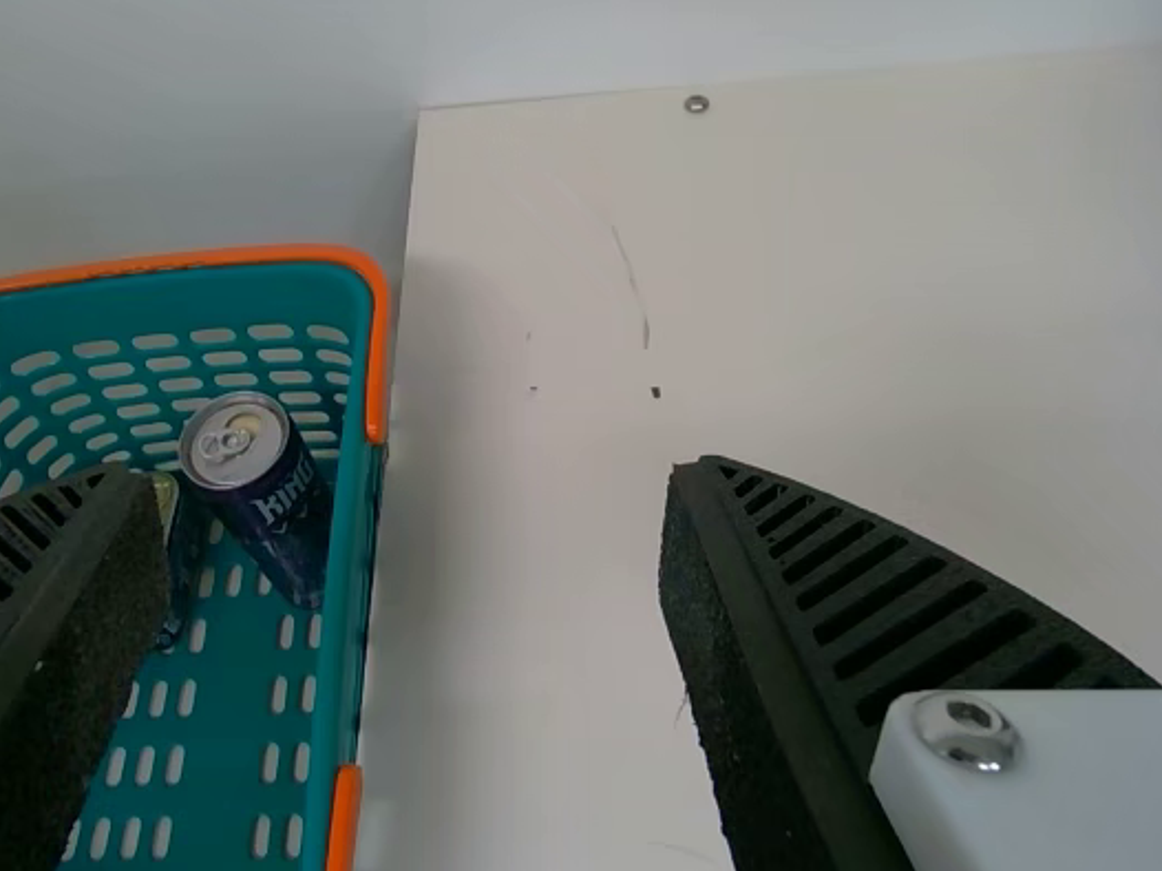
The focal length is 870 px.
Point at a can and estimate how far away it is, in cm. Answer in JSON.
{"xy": [246, 458], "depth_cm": 40.5}
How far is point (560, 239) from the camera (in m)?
0.469
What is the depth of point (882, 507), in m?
0.362
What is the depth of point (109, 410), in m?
0.521
